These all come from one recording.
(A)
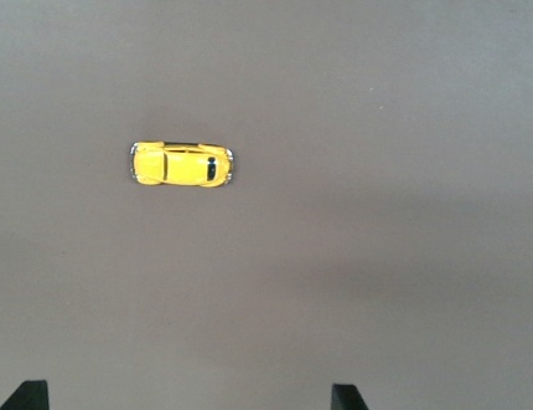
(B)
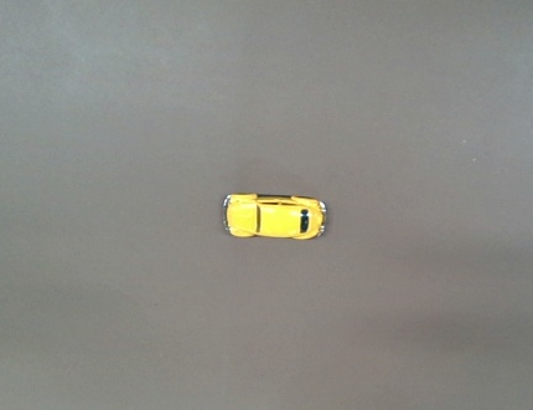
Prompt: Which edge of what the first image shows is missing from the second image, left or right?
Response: right

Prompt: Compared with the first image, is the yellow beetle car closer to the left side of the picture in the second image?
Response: no

